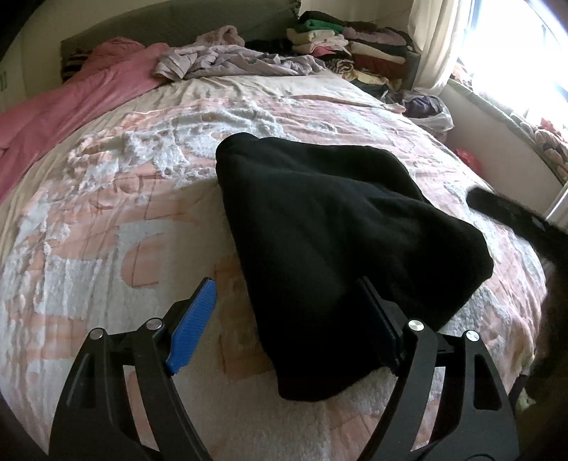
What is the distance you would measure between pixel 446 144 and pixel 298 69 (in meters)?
1.236

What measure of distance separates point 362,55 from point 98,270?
1.793 metres

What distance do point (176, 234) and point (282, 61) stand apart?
86.3 cm

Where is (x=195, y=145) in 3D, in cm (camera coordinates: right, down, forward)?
(-12.6, -11.5, 28.1)

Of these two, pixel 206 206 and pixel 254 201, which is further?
pixel 206 206

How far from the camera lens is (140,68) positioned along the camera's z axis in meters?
0.533

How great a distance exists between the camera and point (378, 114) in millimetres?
500

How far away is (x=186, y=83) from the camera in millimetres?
594

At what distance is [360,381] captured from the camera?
11.9 centimetres

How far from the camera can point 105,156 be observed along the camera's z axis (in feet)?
0.870

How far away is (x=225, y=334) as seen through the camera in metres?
0.139

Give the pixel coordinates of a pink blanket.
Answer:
(71, 103)

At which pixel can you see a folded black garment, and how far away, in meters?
(337,241), 0.134 meters

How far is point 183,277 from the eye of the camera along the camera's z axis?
163 mm

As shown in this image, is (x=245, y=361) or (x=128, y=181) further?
(x=128, y=181)

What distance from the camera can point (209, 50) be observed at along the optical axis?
26.02 inches

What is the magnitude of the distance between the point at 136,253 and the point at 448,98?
1.957 metres

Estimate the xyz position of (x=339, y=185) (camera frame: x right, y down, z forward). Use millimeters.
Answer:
(45, -32, 170)

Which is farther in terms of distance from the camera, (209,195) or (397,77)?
(397,77)
